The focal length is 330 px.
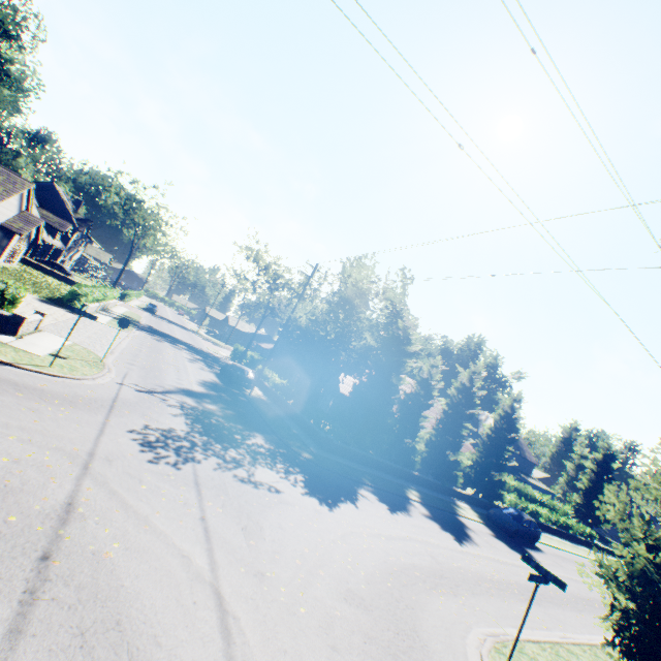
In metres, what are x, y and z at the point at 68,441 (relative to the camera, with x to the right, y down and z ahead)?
(-6.42, 2.72, 8.10)

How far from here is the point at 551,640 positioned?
1012cm

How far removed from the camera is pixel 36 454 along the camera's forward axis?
7047 millimetres

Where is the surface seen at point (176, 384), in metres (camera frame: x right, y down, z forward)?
(-8.64, 3.03, 18.48)

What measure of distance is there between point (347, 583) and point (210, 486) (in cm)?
438

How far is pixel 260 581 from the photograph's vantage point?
6621mm

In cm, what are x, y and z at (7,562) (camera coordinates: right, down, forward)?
(-447, 321, 458)

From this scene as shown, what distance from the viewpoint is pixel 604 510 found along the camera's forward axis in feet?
22.7

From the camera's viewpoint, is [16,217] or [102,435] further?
[16,217]

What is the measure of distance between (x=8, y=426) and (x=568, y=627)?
1889 centimetres

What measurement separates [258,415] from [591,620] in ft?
61.1

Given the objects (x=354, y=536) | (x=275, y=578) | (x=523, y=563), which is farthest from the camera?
(x=523, y=563)

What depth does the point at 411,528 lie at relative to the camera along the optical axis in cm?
1432

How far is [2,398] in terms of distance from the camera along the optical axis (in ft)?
28.0

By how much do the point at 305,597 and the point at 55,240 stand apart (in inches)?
2150

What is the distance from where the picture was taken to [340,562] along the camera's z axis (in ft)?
28.8

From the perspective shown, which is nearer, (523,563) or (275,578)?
(275,578)

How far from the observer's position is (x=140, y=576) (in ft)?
17.7

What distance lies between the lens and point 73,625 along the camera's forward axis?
4.21 meters

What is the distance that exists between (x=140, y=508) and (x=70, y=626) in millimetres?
2904

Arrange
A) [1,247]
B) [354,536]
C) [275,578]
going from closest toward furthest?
[275,578] < [354,536] < [1,247]

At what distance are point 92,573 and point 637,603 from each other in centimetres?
908
